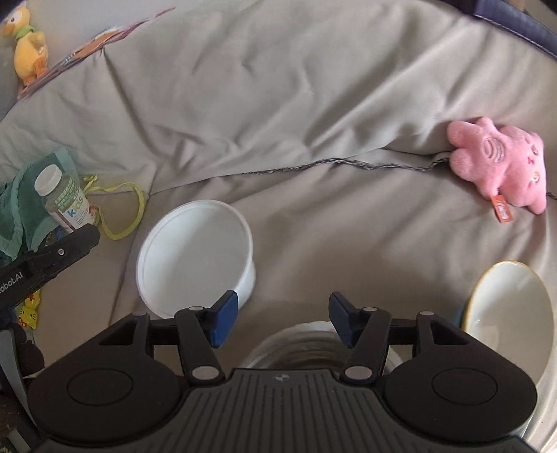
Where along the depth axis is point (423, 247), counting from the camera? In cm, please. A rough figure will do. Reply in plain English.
32 cm.

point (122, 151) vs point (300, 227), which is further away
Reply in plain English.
It's point (122, 151).

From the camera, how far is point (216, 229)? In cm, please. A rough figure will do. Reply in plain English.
31 cm, roughly.

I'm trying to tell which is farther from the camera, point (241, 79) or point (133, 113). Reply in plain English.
That's point (133, 113).

